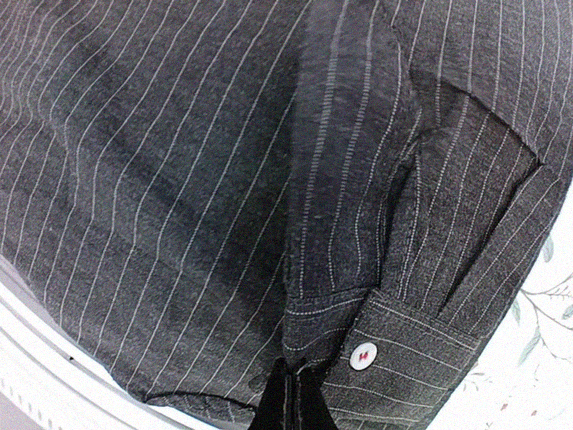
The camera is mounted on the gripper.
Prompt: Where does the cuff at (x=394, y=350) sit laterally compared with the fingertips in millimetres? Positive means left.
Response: -38

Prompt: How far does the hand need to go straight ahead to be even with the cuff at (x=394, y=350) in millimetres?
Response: 8

